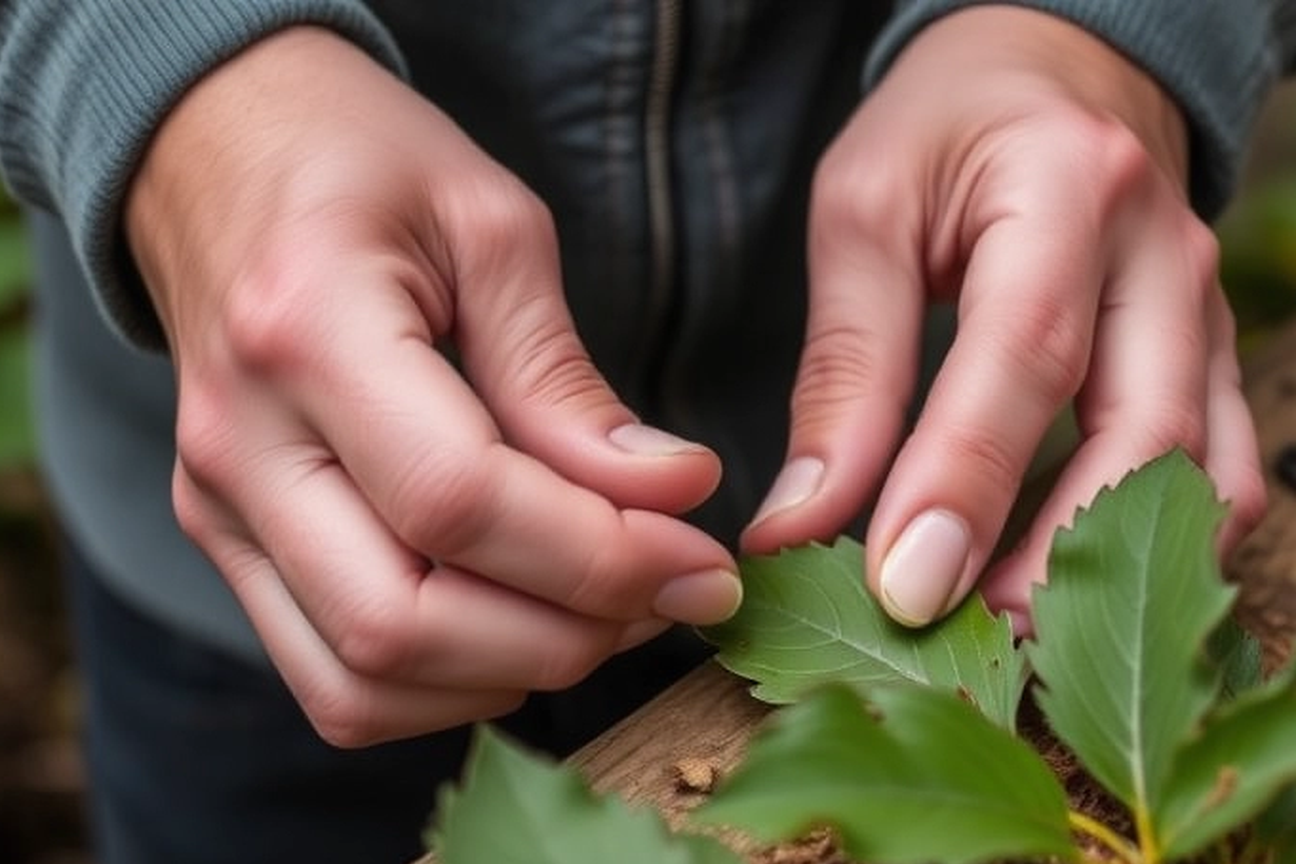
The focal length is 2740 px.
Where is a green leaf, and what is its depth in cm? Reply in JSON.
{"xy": [897, 783], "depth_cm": 58.1}
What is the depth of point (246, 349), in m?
0.641
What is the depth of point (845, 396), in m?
0.700
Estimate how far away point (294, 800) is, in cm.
91.3
